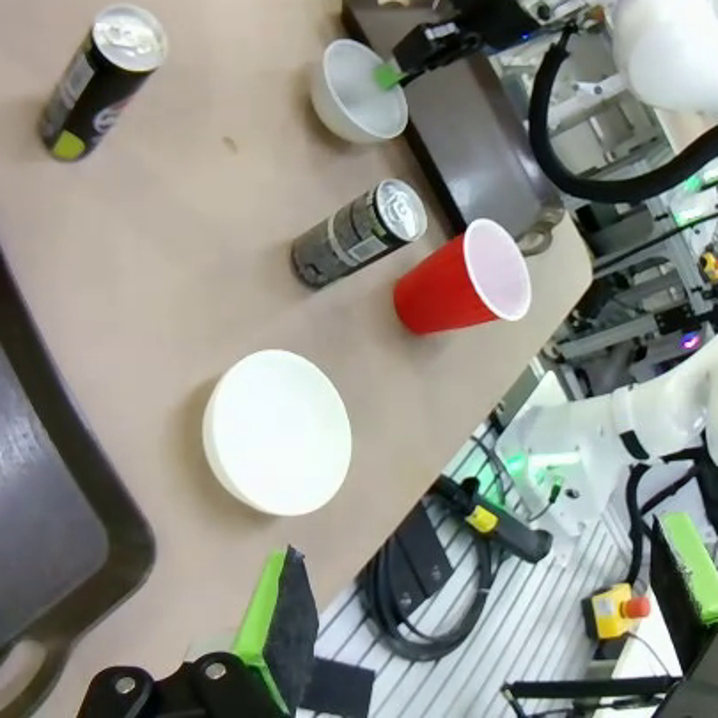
Check whether the width of the red cup is under 0.2 m. (Y/N)
Y
What's the distance to the bowl at pixel (337, 87) from the camera position? [m] Just the number.
0.629
What length does the red cup have? [m] Just the number.
0.124
dist the red cup at pixel (472, 282) to the bowl at pixel (337, 87)? [m] Just the number.
0.258
